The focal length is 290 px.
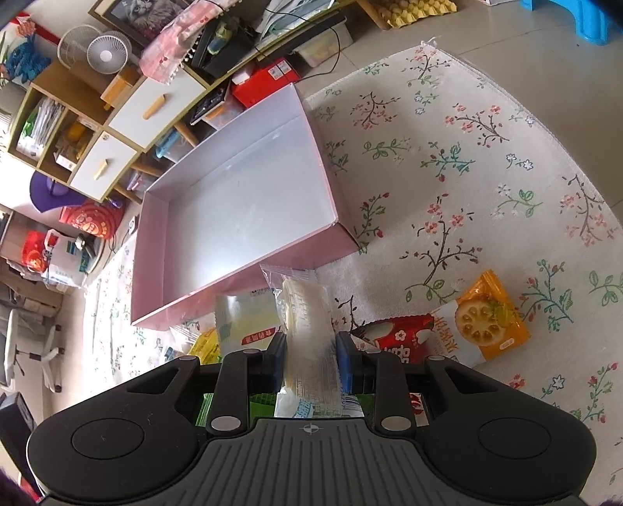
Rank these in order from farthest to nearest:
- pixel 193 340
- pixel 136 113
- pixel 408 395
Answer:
pixel 136 113
pixel 193 340
pixel 408 395

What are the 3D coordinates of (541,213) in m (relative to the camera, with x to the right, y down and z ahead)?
(0.156, -0.038, 0.151)

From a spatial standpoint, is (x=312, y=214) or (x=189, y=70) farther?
(x=189, y=70)

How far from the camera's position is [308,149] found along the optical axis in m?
0.277

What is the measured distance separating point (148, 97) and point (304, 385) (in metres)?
1.075

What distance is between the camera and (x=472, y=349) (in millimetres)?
145

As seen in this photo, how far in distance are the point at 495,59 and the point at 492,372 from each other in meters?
0.852

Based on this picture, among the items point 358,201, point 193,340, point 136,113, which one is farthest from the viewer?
point 136,113

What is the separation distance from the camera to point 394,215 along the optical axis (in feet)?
0.691

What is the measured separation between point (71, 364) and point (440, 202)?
2188mm

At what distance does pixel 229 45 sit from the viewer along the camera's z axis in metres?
0.684

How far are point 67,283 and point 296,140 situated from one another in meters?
1.937

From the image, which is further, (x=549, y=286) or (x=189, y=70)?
(x=189, y=70)

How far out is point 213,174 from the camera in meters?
0.344

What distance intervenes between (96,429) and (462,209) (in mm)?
223

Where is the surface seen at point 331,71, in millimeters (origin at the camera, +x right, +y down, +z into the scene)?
(64, -656, 801)

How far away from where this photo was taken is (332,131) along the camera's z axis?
0.271 metres

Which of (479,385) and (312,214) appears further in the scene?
(312,214)

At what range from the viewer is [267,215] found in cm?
27.5

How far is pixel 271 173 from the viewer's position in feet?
0.959

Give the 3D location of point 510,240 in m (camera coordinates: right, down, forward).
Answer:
(0.132, -0.019, 0.160)

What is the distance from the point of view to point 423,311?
0.587 ft

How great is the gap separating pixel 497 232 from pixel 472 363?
8.8 cm
